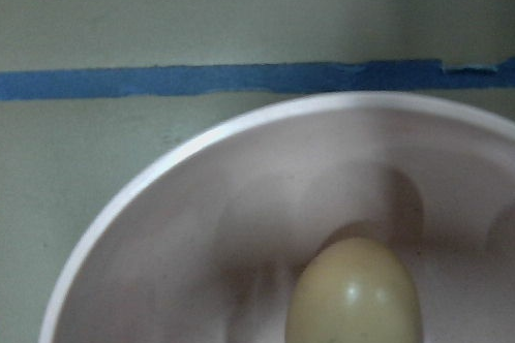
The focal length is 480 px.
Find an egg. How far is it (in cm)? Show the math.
Pixel: (355, 330)
Edges: (285, 329), (421, 329)
Size in the image = 421 - 285 = 136 px
Real size ≈ 4.3 cm
Distance from the camera = focal length · real size / size in the image = 480 · 4.3 / 136 = 15.2 cm
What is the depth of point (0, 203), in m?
0.175
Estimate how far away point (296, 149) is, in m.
0.133
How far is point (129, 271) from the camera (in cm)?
12.9
